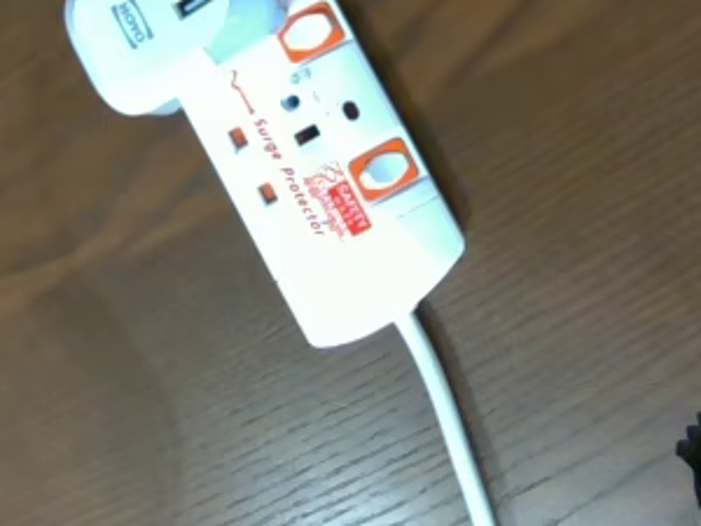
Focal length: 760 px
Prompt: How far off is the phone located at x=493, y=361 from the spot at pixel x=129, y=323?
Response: Not in this picture.

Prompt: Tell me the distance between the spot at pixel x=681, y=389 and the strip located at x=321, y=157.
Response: 153 millimeters.

